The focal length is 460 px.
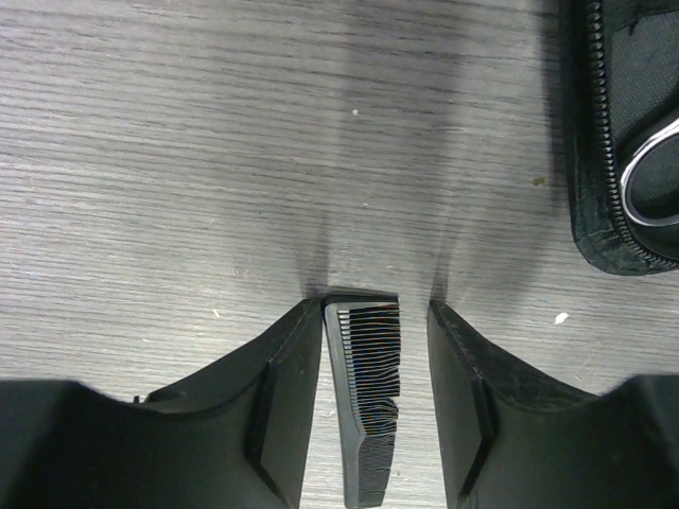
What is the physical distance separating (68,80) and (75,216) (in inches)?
1.61

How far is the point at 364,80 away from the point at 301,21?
0.057ft

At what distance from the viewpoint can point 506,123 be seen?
104 millimetres

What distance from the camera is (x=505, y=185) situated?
0.11m

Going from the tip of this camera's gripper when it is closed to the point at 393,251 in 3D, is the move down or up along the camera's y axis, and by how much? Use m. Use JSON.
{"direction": "up", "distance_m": 0.020}

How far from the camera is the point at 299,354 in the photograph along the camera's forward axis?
106mm

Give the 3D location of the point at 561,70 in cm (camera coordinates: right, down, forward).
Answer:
(4.7, -3.9, 9.2)

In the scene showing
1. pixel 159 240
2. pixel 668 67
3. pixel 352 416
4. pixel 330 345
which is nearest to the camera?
pixel 668 67

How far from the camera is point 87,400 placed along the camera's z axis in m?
0.04

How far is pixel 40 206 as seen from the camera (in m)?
0.13

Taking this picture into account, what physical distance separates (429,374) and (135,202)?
0.378ft

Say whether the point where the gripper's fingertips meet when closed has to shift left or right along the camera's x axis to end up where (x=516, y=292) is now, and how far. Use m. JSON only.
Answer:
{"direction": "right", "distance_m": 0.045}

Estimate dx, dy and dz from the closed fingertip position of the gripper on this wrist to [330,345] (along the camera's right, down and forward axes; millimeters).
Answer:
(-13, 13, 11)

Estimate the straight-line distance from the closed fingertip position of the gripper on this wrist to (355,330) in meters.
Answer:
0.009

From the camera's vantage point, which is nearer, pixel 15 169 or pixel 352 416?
pixel 15 169

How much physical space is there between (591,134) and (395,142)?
0.142 ft

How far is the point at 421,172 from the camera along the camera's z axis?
0.375 feet

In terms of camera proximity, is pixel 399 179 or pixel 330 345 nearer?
pixel 399 179

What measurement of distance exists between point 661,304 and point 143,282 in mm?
165

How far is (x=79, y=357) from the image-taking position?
0.591 ft

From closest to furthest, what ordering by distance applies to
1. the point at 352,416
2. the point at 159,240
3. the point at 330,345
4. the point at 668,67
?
the point at 668,67 → the point at 159,240 → the point at 330,345 → the point at 352,416

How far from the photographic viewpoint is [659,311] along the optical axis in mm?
139

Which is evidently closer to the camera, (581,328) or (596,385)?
(581,328)

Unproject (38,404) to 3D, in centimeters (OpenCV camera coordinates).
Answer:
(-2.2, 1.1, 3.5)

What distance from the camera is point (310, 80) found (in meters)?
0.10

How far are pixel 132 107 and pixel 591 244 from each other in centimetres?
11.7

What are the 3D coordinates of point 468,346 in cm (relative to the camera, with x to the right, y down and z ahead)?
(2.9, 2.0, 10.0)
